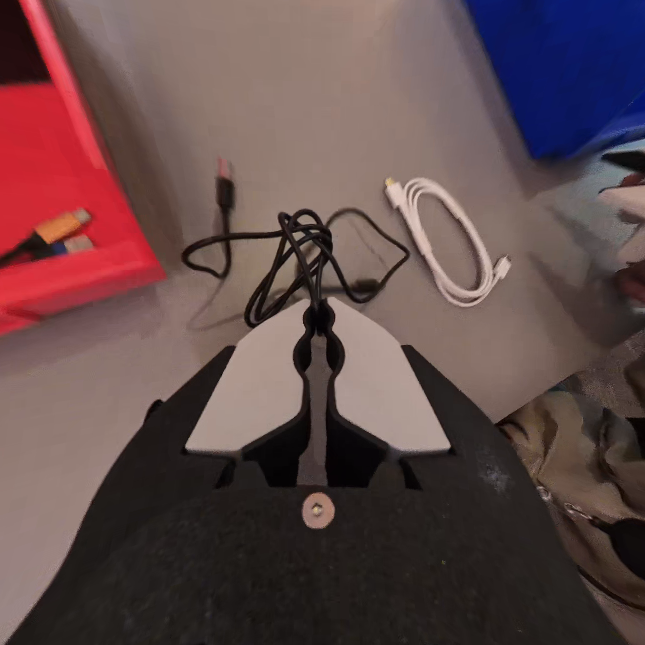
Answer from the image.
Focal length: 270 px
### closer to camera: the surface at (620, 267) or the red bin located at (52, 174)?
red bin located at (52, 174)

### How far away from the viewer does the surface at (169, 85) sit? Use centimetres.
19.6

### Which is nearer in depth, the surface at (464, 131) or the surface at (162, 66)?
surface at (162, 66)

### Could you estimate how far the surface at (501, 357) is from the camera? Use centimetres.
24.2

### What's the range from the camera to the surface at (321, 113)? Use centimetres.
22.8

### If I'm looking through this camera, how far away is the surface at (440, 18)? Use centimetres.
28.0

